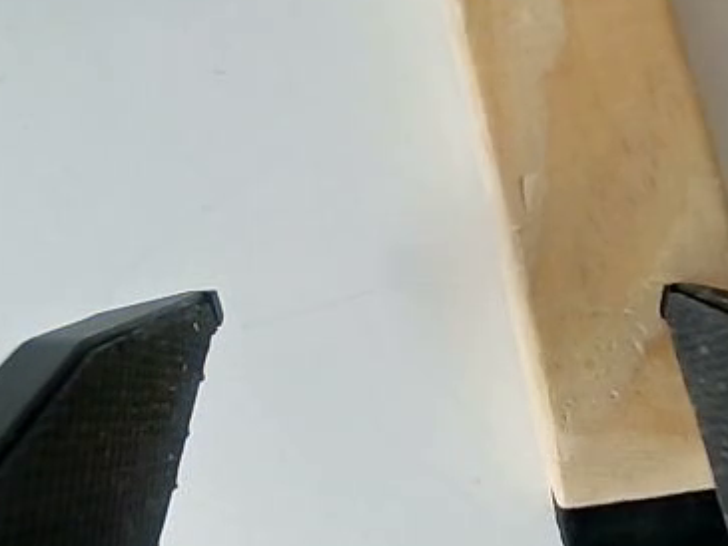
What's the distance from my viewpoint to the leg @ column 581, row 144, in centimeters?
I'd say 10.1 cm.
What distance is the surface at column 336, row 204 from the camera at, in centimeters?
11.7 cm or so.
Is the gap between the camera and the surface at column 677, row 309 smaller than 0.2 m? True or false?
true
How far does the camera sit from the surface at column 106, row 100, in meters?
Somewhere near 0.128 m.
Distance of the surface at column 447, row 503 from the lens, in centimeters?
I'd estimate 10.8 cm.
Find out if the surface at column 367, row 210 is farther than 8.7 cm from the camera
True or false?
true
